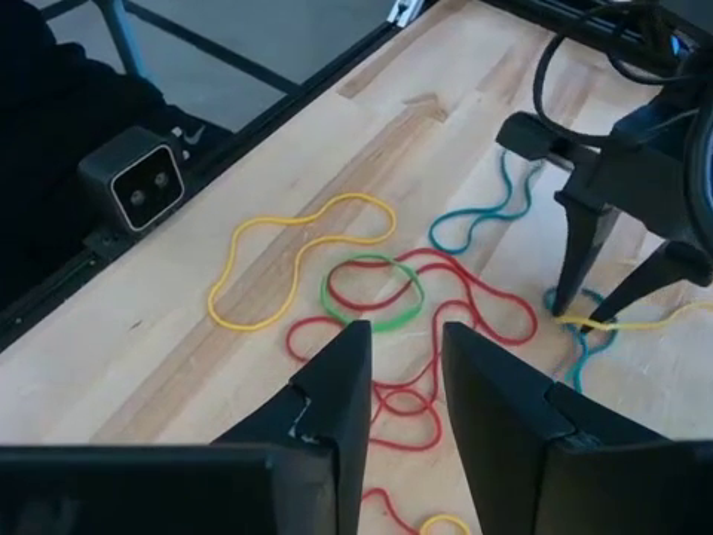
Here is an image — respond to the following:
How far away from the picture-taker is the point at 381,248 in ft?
1.035

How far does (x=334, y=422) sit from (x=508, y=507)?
3.2 centimetres

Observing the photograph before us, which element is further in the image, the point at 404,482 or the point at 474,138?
the point at 474,138

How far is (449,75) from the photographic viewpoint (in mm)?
434

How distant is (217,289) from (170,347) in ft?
0.140

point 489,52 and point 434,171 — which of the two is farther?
point 489,52

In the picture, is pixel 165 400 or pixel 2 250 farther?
pixel 2 250

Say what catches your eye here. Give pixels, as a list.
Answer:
- green band (375, 290)
- red bands (434, 333)

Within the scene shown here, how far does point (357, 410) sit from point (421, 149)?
327 mm

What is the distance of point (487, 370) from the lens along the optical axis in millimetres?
81

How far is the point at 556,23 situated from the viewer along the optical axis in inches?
19.38

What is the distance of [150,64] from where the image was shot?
173.4cm

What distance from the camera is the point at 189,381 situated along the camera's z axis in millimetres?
256

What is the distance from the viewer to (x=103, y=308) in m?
0.275

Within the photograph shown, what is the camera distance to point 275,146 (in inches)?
14.19

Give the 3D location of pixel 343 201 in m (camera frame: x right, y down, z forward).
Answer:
(-0.008, -0.046, 0.335)

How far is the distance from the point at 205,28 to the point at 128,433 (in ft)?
6.522

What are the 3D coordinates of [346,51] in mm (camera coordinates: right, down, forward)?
(-9, -197, 439)
